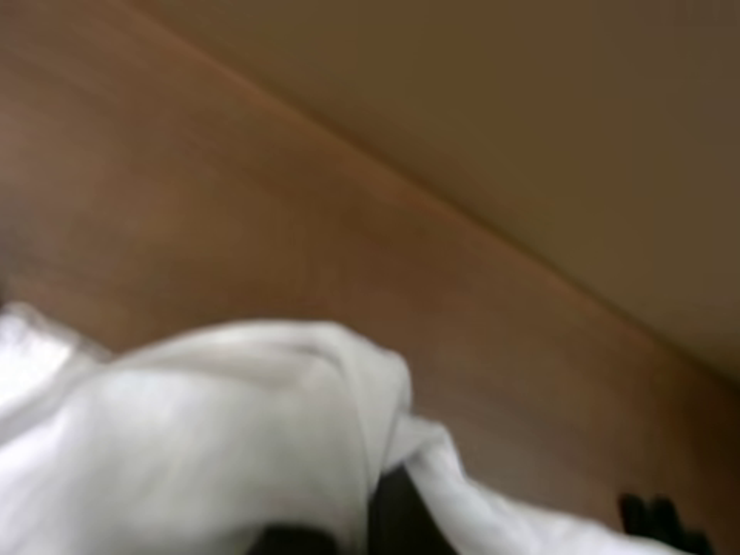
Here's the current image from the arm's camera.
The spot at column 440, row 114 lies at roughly 46.5 cm from the camera.
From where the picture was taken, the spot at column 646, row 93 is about 39.4 cm away.
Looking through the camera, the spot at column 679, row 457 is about 71.3 cm away.
